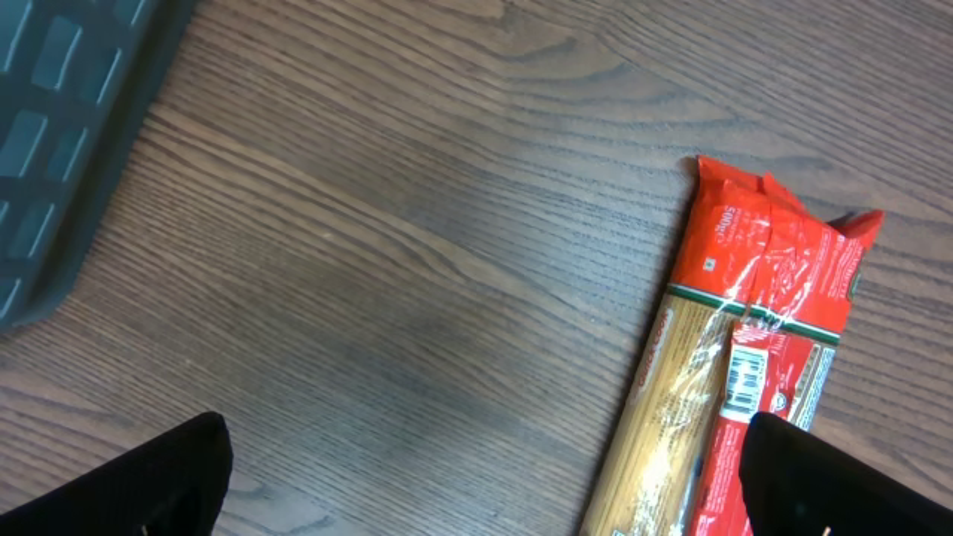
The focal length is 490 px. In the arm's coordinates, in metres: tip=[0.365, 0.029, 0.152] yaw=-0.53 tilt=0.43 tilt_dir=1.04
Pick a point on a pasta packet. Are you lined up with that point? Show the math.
Pasta packet: at (766, 273)
Spot straight below the gripper: (477, 327)
Offset right in the image ≈ 0.129 m
Offset up in the image ≈ 0.031 m
Image right, in the arm's axes = (cos(yaw), sin(yaw)) = (cos(-0.53), sin(-0.53)) = (0.863, -0.506)
Image up, in the arm's axes = (-sin(yaw), cos(yaw)) = (0.506, 0.863)
Move = offset right * image right + offset up * image up = 0.129 * (0.863, -0.506) + 0.031 * (0.506, 0.863) = (0.127, -0.039) m
Goal = tip + move = (0.365, 0.029) + (0.127, -0.039) = (0.492, -0.010) m
Distance to move = sqrt(0.127^2 + (-0.039)^2) = 0.133 m
Lined up (within 0.02 m)? 0.133 >= 0.02, so no
